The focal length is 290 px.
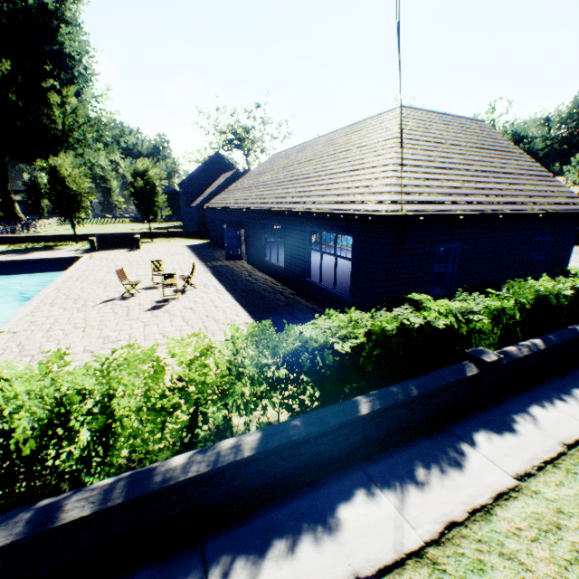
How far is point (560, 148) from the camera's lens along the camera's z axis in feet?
210

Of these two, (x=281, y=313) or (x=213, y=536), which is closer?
(x=213, y=536)

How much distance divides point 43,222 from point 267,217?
46.9m

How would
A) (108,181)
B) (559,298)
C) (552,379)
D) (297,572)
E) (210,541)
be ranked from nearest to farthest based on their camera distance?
(297,572)
(210,541)
(552,379)
(559,298)
(108,181)

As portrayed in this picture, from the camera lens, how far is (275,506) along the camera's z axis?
11.8 feet

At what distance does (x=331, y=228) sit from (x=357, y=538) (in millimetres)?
7928

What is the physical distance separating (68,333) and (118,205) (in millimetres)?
84160

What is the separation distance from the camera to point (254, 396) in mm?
4598

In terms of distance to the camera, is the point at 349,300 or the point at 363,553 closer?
the point at 363,553

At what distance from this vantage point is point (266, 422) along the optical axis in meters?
4.90

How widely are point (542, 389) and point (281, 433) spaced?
5659mm

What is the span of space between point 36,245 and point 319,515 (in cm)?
3323

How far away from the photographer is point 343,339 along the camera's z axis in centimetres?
466

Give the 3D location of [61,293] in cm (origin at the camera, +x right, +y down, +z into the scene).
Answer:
(-973, 17, 1238)

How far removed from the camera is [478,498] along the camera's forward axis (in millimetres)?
3691

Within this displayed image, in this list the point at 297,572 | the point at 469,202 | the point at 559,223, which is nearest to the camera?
the point at 297,572

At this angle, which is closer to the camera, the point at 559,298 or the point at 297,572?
the point at 297,572

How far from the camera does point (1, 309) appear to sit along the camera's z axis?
16.9 meters

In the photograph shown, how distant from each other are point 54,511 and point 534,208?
13583mm

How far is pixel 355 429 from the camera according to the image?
4.27 metres

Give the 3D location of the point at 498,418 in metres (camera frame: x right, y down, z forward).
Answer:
(3.68, 2.26, 5.09)

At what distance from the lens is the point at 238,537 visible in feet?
10.7

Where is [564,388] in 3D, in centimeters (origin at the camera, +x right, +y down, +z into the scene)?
(564, 203, 592)
